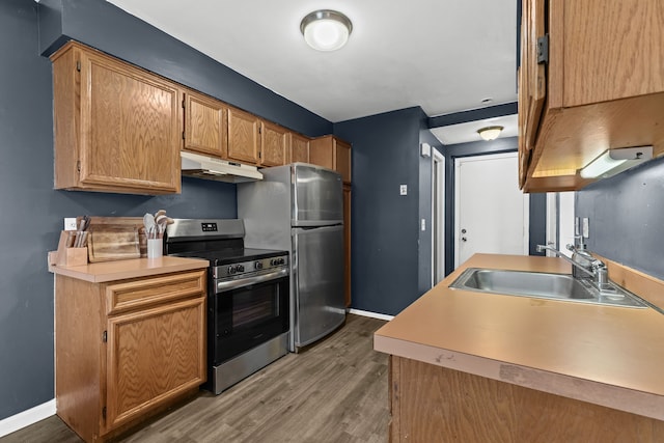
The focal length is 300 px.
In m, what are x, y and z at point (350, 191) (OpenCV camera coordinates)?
(0.23, -0.38, 3.84)

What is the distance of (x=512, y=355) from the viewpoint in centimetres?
65

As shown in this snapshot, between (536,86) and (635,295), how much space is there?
104 cm

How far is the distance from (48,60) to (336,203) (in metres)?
2.35

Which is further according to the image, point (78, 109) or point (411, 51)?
point (411, 51)

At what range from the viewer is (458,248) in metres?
4.75

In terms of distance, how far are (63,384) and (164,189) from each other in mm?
1290

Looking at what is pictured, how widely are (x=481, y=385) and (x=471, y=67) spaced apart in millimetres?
2699

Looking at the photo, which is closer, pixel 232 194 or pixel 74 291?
pixel 74 291

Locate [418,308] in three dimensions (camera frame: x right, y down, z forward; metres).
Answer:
(0.28, 0.29, 1.00)

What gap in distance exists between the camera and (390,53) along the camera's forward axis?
2387mm

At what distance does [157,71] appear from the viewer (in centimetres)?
208

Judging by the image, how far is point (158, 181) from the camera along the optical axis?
2.04m

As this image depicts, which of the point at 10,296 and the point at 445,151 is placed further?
the point at 445,151

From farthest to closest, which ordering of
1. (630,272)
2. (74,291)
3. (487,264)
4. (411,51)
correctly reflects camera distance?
(411,51), (487,264), (74,291), (630,272)

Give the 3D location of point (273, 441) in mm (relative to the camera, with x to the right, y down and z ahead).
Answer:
(-310, 1164, 1603)

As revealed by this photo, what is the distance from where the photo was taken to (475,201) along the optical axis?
4566mm

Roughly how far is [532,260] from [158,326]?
98.2 inches

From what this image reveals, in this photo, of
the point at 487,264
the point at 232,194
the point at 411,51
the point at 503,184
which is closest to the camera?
the point at 487,264

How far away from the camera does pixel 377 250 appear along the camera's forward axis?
12.1ft

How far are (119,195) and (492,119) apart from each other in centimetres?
376

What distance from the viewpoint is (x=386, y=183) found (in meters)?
3.62

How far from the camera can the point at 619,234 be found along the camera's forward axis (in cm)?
131
